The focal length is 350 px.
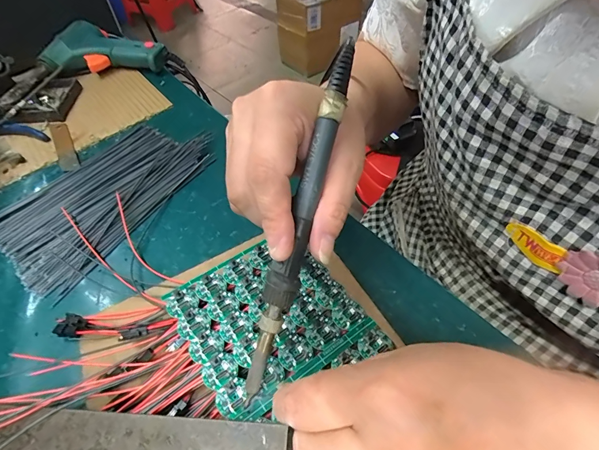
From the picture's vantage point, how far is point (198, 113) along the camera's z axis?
0.410 meters

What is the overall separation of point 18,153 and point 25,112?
6.4cm

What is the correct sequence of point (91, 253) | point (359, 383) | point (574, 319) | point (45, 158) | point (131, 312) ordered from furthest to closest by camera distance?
point (45, 158)
point (91, 253)
point (131, 312)
point (574, 319)
point (359, 383)

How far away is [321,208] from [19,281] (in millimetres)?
267

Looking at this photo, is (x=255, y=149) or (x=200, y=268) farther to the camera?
(x=200, y=268)

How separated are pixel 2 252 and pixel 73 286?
8.5 cm

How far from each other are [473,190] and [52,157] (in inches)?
16.59

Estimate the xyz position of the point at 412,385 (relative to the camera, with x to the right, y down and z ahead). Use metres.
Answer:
(0.041, 0.059, 0.127)

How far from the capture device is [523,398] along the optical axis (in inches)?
5.42

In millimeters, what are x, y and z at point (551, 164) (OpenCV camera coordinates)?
(126, -30, 173)

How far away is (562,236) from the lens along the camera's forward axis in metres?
0.194

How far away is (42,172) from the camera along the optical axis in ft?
1.212

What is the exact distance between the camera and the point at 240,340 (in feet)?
0.739

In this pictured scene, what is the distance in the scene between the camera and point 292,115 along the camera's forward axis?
0.571 ft

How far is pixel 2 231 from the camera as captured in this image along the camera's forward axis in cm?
31.5

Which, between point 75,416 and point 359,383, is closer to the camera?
point 359,383

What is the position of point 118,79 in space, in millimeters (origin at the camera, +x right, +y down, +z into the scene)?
(-241, -193, 459)

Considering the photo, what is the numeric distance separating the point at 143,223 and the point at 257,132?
7.38 inches

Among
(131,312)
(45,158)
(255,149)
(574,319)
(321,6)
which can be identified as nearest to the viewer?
(255,149)

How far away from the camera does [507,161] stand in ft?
0.638

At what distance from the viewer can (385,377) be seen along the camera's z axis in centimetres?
12.8

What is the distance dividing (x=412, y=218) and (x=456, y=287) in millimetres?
95

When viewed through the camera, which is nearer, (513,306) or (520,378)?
(520,378)
